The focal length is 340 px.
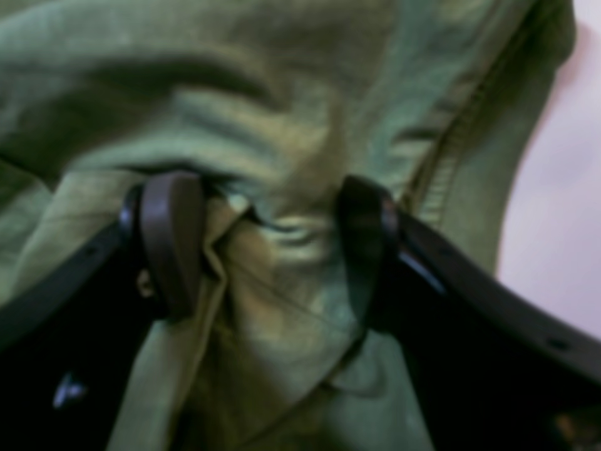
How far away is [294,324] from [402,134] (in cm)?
6.5

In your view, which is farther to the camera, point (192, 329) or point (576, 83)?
point (576, 83)

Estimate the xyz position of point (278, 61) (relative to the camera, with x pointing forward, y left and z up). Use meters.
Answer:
(0.101, 0.007, 0.049)

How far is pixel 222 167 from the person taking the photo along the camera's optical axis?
100 mm

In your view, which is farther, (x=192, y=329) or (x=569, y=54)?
(x=569, y=54)

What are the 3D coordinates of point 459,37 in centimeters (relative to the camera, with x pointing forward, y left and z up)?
(10.1, -4.5, 5.3)

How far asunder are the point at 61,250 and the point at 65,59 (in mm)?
56

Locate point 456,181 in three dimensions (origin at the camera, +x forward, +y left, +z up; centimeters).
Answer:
(10.7, -4.6, 1.3)

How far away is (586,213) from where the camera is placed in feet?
0.384

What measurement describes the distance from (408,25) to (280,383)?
0.363 feet

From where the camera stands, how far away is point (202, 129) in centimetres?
10.3

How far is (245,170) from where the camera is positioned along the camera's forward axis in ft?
0.326

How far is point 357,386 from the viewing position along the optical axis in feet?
0.336

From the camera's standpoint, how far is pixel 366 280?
3.63 inches

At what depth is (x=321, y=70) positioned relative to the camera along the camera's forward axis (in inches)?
4.11

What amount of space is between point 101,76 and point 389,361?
4.66 inches

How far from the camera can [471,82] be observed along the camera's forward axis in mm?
103

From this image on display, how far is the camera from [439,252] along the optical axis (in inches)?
3.11

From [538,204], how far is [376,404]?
3.20 inches

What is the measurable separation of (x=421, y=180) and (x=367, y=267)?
36 millimetres
